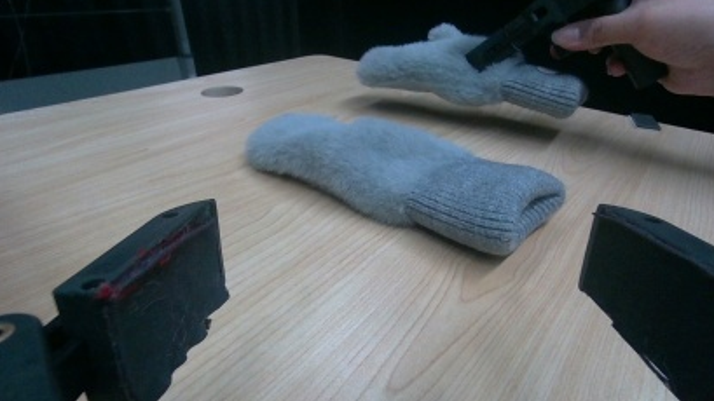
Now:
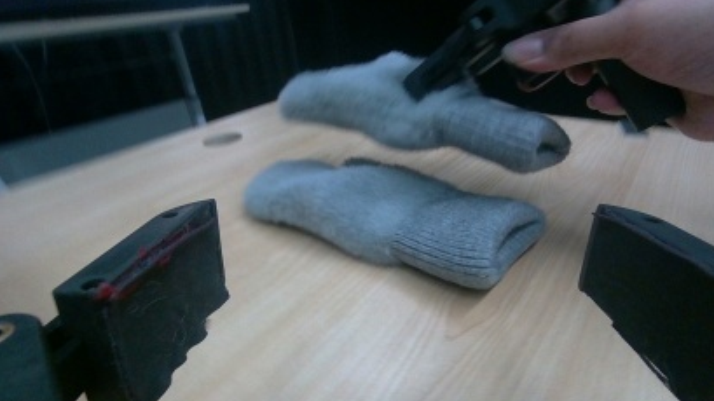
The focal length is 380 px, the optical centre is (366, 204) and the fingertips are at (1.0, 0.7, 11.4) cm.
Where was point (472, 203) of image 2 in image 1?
[494, 167]
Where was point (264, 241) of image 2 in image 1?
[267, 191]
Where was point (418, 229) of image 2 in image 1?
[436, 189]
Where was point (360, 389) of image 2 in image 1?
[370, 343]
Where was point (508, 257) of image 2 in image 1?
[527, 226]
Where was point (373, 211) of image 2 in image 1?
[388, 169]
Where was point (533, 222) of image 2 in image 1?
[553, 194]
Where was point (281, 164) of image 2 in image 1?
[289, 116]
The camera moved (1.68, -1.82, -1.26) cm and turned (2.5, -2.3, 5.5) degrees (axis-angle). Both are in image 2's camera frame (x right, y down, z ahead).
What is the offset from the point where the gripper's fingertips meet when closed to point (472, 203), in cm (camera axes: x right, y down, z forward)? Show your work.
Match in image 1: (494, 167)
Lens distortion: small
With the camera's turn undone = (494, 167) rotated by (-2.5, 2.3, -5.5) degrees = (507, 170)
Parallax in x = 507 - 472 = 35 px
Pixels from centre = 507 - 366 = 141 px
Depth = (focal length * move right - pixels from centre * move ahead) / parallax = (380 * 1.68 - 141 * (-1.26)) / 35 = (638.4 - (-177.66)) / 35 = 816.06 / 35 = 23.3 cm
Right of the camera = (x - centre x) * depth / focal length = (472 - 366) * 23.3 / 380 = 6.5 cm
Down from the camera = (y - centre y) * depth / focal length = (203 - 204) * 23.3 / 380 = -0.1 cm
From the fingertips = (right, down, depth) - fingertips = (6.5, -0.1, 23.3) - (1.0, 0.7, 11.4) = (5.5, -0.8, 11.9) cm
Is that point where the fingertips would close? no
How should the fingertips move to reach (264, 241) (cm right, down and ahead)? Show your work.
Match in image 1: (267, 191)
Lens distortion: small
With the camera's turn undone = (267, 191) rotated by (-2.5, 2.3, -5.5) degrees = (283, 216)
Parallax in y = 216 - 241 = -25 px
Pixels from centre = 216 - 204 = 12 px
Depth = (focal length * move down - pixels from centre * move ahead) / parallax = (380 * (-1.82) - 12 * (-1.26)) / (-25) = (-691.6 - (-15.12)) / (-25) = -676.48 / (-25) = 27.1 cm
Right of the camera = (x - centre x) * depth / focal length = (264 - 366) * 27.1 / 380 = -7.3 cm
Down from the camera = (y - centre y) * depth / focal length = (241 - 204) * 27.1 / 380 = 2.6 cm
From the fingertips = (right, down, depth) - fingertips = (-7.3, 2.6, 27.1) - (1.0, 0.7, 11.4) = (-8.3, 1.9, 15.7) cm
Is that point where the fingertips would close? no
